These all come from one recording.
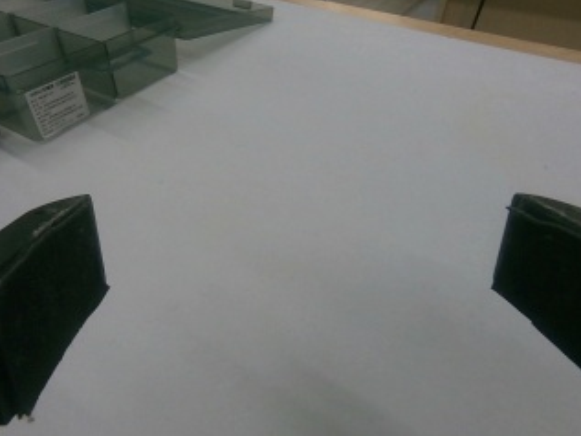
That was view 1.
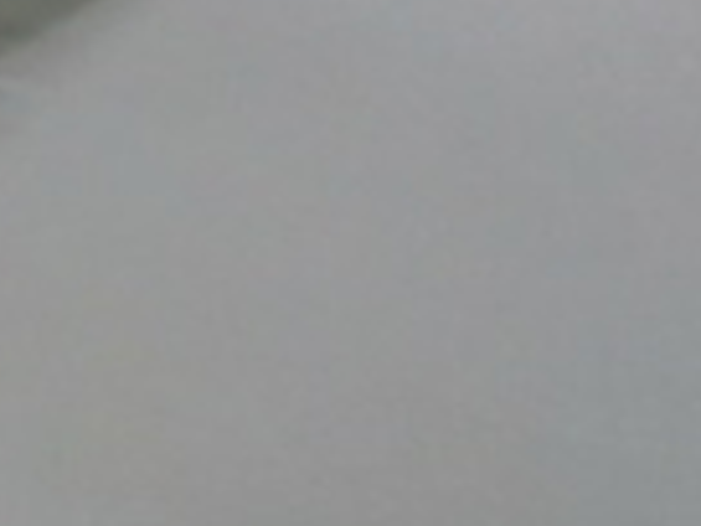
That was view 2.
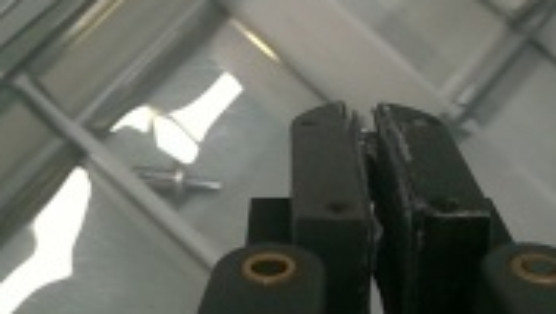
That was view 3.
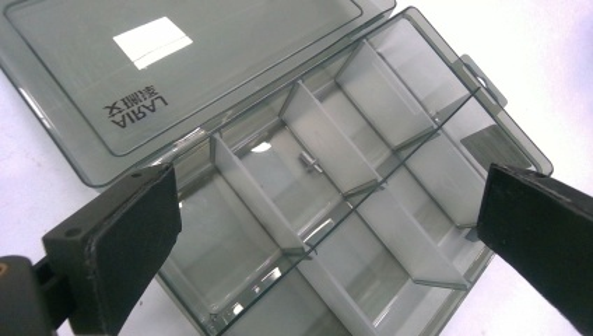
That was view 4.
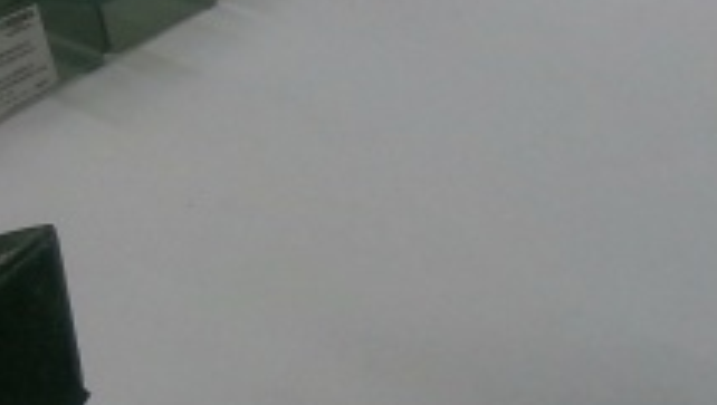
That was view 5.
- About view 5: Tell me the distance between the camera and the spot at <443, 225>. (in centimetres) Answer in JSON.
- {"value_cm": 21.1}
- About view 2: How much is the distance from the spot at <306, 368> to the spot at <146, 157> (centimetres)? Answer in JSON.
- {"value_cm": 9.5}
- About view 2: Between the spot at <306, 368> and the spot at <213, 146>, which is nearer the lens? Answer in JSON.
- {"value": "spot at <306, 368>"}
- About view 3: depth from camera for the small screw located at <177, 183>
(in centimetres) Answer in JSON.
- {"value_cm": 16.0}
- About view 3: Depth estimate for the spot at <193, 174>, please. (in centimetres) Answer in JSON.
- {"value_cm": 16.1}
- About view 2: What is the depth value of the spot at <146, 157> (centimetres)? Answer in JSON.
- {"value_cm": 29.1}
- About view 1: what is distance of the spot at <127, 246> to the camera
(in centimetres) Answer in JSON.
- {"value_cm": 17.8}
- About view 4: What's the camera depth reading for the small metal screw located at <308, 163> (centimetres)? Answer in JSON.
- {"value_cm": 18.0}
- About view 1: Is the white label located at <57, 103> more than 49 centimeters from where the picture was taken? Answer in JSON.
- {"value": false}
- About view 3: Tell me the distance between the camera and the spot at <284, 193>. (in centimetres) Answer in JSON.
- {"value_cm": 16.1}
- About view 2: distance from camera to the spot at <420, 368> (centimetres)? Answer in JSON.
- {"value_cm": 22.1}
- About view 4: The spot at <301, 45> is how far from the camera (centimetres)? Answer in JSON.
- {"value_cm": 20.2}
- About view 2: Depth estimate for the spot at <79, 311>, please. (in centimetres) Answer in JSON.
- {"value_cm": 23.7}
